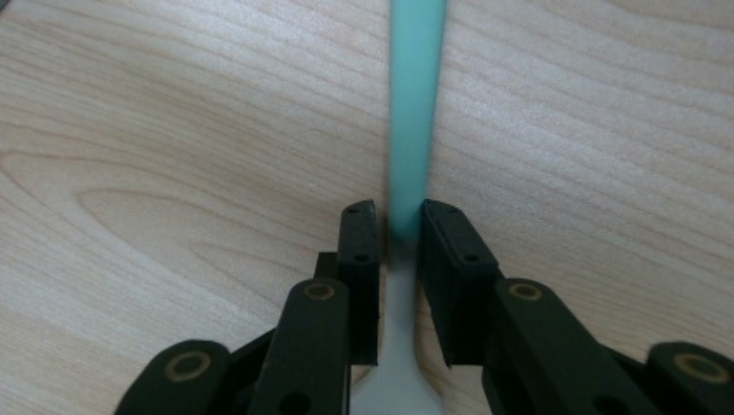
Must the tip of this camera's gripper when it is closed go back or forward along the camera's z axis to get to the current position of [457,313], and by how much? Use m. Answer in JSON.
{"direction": "back", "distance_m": 0.039}

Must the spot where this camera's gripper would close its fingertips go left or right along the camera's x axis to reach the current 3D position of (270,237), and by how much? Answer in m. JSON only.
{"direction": "left", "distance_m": 0.038}

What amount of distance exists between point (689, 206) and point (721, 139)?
1.9 centimetres

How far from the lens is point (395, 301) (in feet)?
0.322

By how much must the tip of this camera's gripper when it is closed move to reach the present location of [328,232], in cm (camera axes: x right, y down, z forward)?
(-2.1, 0.1, 0.3)

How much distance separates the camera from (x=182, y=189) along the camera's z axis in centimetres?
11.6

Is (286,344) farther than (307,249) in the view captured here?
No

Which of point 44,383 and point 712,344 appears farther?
point 44,383

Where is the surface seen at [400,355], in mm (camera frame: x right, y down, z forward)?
(9, 41, 103)

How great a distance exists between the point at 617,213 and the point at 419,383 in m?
0.074

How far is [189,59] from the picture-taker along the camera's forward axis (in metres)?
0.109

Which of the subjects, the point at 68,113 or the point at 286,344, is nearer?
the point at 286,344

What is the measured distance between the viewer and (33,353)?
0.131 metres

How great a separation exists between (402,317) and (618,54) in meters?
0.091

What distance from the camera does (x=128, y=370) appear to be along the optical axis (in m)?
0.129

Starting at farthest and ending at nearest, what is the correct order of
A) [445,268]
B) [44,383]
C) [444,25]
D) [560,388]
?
[44,383]
[444,25]
[445,268]
[560,388]

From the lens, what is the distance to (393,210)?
92mm

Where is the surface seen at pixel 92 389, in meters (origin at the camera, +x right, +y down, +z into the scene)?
(-0.097, 0.065, 0.132)

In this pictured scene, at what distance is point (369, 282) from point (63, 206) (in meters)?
0.110

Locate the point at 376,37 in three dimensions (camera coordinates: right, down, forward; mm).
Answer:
(3, -47, 104)

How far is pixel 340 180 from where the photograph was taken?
0.369 feet

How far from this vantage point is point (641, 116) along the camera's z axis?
0.102 m

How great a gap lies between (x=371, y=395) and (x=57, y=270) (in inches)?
4.35

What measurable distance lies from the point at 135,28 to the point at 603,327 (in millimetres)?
165

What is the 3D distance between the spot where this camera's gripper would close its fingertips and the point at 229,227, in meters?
0.052

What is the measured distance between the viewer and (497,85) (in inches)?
4.09

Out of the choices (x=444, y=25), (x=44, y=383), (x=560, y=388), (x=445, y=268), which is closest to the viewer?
(x=560, y=388)
